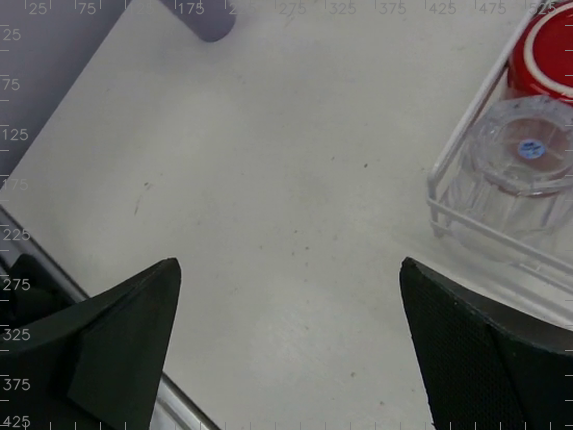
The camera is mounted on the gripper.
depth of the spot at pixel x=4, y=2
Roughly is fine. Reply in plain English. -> It's roughly 22 in from the lens.
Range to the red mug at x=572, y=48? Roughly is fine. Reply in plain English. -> About 9 in.
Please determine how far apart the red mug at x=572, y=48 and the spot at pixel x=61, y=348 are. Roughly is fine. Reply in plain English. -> Estimated: 12 in.
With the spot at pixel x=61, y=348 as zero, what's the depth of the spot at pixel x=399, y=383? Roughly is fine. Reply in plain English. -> Looks like 10 in.
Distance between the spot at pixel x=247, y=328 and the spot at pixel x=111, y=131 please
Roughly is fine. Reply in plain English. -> 14 in
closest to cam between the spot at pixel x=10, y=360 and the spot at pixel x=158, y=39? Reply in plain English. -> The spot at pixel x=10, y=360.
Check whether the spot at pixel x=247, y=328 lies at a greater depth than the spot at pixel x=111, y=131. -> no
